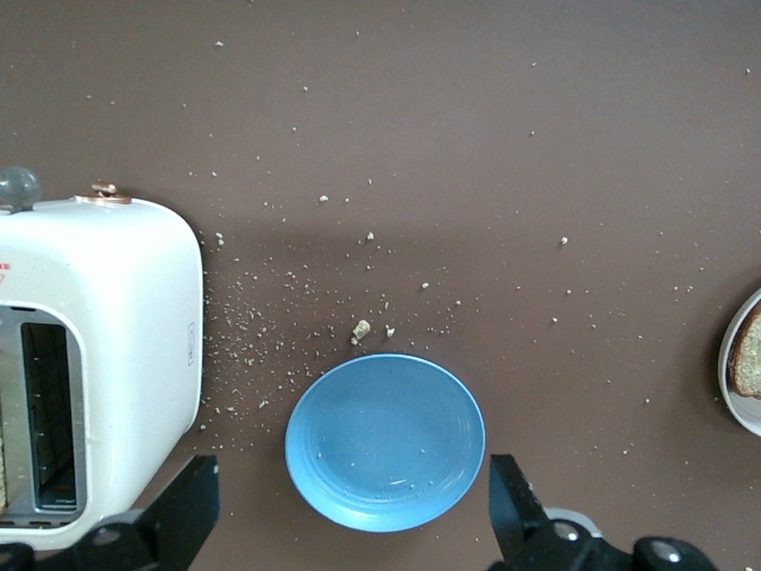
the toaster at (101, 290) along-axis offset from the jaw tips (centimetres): 10.5
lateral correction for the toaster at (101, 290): left
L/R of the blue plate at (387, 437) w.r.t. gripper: right
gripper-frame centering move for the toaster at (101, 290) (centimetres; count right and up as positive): [-15.3, 5.3]
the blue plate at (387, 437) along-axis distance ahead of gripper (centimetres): 29.7
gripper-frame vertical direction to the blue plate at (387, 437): down
